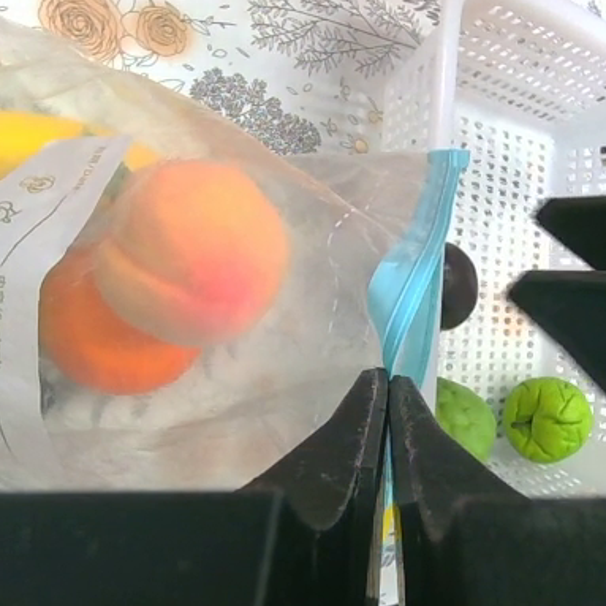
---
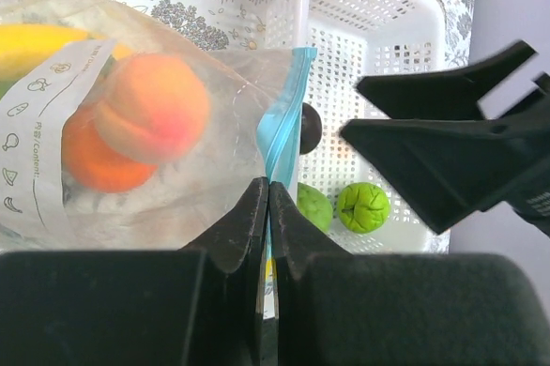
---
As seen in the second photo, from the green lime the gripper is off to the left.
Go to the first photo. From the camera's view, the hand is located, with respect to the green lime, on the left.
